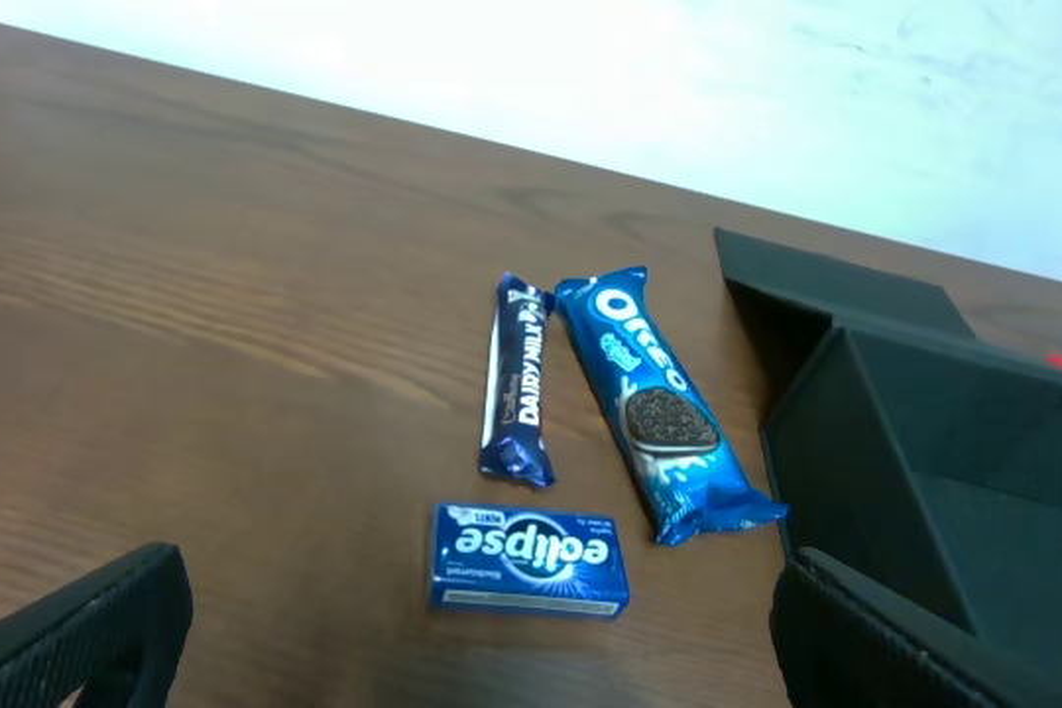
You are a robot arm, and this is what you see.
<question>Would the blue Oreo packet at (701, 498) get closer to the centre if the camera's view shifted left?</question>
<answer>no</answer>
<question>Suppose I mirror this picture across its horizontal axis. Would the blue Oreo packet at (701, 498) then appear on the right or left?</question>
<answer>right</answer>
